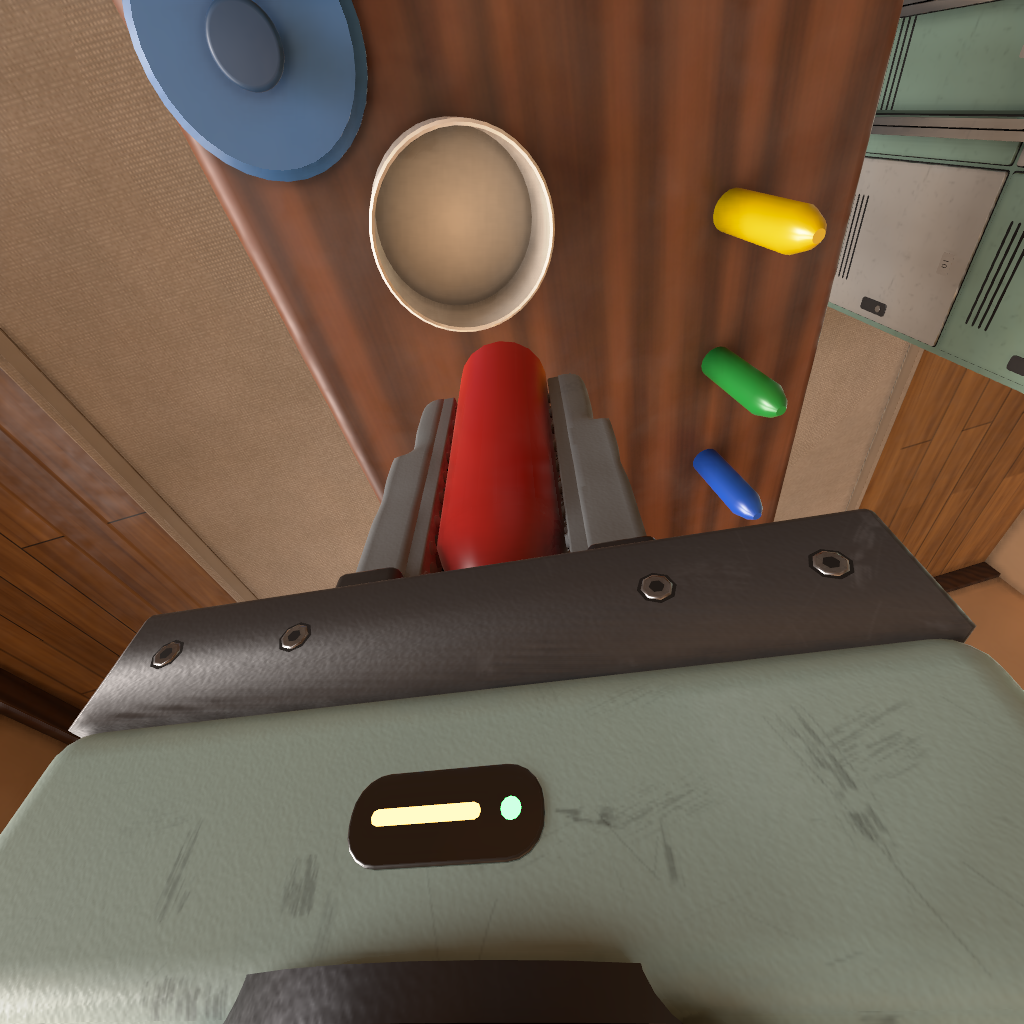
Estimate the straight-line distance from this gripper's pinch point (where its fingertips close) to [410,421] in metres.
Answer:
0.271

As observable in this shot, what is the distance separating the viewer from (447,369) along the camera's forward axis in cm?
38.0

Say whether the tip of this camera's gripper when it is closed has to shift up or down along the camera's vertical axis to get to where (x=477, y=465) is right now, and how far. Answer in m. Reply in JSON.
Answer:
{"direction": "down", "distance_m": 0.021}

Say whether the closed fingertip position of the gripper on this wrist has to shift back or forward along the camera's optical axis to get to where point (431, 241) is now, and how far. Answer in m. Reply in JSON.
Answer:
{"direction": "forward", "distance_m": 0.167}

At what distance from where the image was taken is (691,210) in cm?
34.1

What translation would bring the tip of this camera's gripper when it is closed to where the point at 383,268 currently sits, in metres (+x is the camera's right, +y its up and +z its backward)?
(-0.075, 0.114, -0.130)

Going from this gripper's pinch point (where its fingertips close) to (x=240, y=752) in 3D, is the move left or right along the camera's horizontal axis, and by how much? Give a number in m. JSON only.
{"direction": "left", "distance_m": 0.030}

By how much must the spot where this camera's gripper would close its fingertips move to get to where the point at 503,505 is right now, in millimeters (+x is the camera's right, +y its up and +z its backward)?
(0, -30, 59)

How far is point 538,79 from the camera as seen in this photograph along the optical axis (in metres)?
0.277

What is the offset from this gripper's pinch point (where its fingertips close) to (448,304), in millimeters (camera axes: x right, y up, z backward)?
(-45, 122, -195)

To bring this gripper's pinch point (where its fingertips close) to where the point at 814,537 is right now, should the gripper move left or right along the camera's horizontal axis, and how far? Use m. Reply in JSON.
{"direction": "right", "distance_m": 0.040}

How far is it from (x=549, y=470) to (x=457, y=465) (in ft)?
0.068

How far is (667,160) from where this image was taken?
0.317m

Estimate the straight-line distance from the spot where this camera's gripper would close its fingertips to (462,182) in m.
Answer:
0.236

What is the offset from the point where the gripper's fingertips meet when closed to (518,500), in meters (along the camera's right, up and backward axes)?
(0.003, -0.029, 0.058)

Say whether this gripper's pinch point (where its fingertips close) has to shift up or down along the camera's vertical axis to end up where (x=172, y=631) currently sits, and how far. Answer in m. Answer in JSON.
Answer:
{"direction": "down", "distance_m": 0.050}

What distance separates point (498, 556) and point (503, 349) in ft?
0.261

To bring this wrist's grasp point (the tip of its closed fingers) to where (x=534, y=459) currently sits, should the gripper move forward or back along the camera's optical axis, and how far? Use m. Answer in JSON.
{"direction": "back", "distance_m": 0.046}

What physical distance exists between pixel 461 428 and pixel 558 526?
0.132 ft

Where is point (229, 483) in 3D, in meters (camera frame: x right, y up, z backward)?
(-0.750, 0.076, -1.245)
